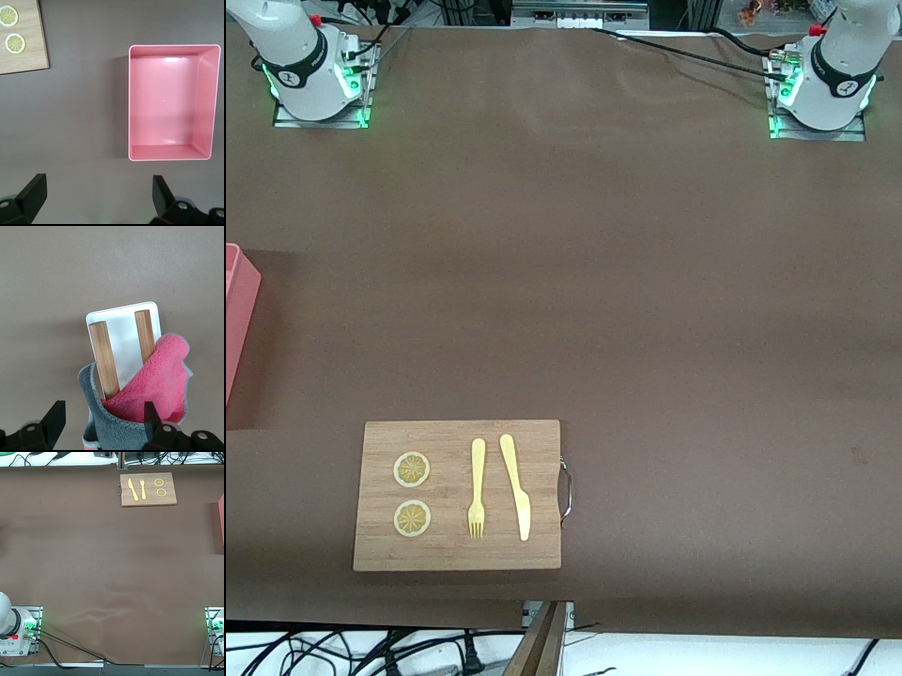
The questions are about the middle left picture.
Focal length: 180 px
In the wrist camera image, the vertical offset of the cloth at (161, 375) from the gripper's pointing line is 3cm up.
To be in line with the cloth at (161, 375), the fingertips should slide 5cm to the right.
